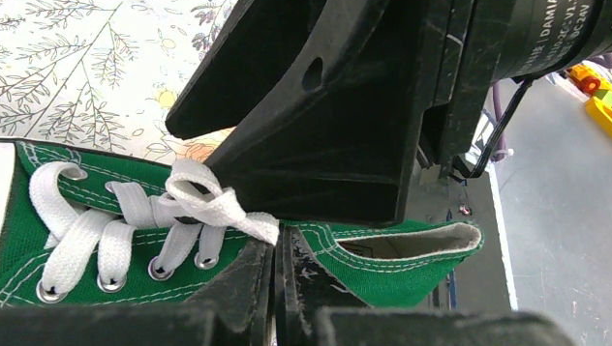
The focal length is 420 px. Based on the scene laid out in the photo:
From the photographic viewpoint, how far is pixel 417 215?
1.035 feet

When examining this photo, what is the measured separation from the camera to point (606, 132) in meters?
0.673

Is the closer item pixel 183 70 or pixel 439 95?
pixel 439 95

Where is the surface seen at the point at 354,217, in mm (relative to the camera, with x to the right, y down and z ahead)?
(16, 15, 142)

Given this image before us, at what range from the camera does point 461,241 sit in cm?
20.2

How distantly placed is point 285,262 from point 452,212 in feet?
0.873

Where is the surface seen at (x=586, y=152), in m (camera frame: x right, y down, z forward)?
(0.378, -0.028, 0.577)

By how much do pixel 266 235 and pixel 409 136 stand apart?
0.050m

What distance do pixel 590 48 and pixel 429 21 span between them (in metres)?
0.070

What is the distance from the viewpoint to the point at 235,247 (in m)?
0.155

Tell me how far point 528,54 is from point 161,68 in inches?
8.36

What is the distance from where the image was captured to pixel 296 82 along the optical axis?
4.22 inches

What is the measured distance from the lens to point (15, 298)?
0.123m

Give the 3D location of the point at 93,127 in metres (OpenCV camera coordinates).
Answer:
(-0.113, -0.024, 0.215)

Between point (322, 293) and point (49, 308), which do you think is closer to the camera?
point (49, 308)

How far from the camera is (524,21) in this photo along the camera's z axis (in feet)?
0.370

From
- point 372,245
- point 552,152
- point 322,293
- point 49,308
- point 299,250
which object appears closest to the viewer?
point 49,308

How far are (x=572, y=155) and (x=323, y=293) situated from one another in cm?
57.2

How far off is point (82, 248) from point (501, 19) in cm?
13.8

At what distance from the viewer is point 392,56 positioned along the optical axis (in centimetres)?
9.9

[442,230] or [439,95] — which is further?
[442,230]

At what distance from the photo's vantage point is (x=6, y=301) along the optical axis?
0.122 meters

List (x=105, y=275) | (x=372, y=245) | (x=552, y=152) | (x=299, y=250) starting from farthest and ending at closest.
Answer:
(x=552, y=152) > (x=372, y=245) > (x=105, y=275) > (x=299, y=250)
